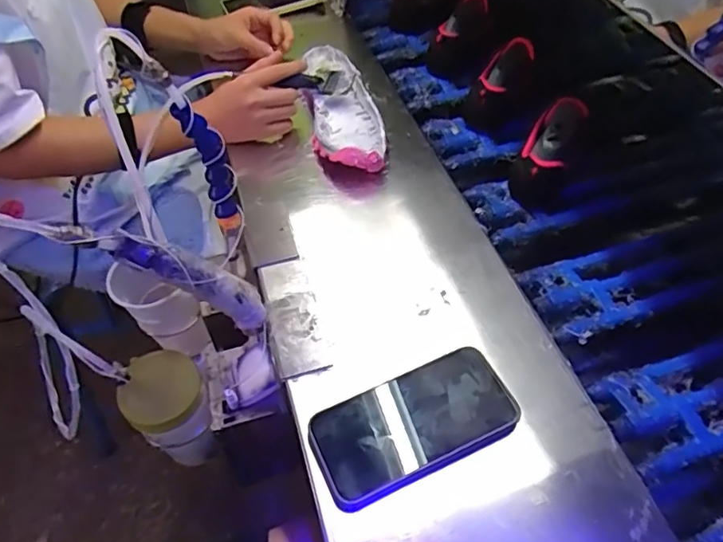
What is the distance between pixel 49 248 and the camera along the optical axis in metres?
0.76

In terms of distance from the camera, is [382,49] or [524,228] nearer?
[524,228]

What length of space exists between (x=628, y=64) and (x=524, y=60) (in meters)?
0.24

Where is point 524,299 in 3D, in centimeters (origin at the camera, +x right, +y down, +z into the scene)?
(15.8, 2.7, 53.7)

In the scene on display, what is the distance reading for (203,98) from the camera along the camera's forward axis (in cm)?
70.4

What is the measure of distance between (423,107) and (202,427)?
1.794 feet

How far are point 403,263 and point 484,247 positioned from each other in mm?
84

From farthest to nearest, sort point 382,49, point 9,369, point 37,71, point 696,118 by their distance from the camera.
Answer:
point 9,369 > point 382,49 > point 696,118 > point 37,71

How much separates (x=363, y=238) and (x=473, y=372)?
0.19 metres

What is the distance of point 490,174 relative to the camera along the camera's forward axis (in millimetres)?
759

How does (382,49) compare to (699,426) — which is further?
(382,49)

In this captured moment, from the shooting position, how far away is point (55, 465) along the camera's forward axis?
51.50 inches

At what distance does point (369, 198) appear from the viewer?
658 millimetres

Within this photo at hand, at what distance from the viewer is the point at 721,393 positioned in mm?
517

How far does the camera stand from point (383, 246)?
0.59m

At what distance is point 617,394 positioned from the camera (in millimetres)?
512

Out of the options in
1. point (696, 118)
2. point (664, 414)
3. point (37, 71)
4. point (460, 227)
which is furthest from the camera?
point (696, 118)

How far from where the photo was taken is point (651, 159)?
0.67m

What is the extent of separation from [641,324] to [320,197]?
37.3 cm

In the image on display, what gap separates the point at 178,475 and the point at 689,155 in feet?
3.75

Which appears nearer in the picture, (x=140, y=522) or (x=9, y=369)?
(x=140, y=522)

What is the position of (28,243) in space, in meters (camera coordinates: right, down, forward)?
(-0.448, -0.037, 0.757)

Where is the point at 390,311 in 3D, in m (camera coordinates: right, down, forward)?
(0.028, 0.038, 0.533)
